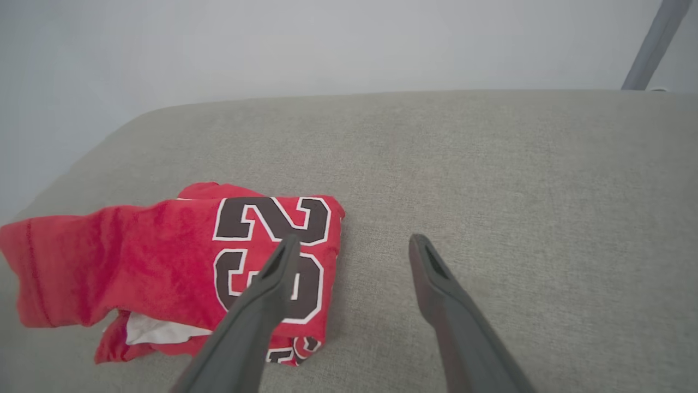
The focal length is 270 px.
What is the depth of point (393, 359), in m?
0.172
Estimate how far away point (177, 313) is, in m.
0.178
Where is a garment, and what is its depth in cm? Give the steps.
Pixel: (161, 262)
Edge pixels: (170, 353), (172, 199)
Size in the image = sqrt((172 - 170)^2 + (353 - 199)^2) = 154 px
Real size ≈ 11.5 cm
Depth = focal length * real size / size in the image = 270 * 11.5 / 154 = 20.2 cm
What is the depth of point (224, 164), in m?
0.353
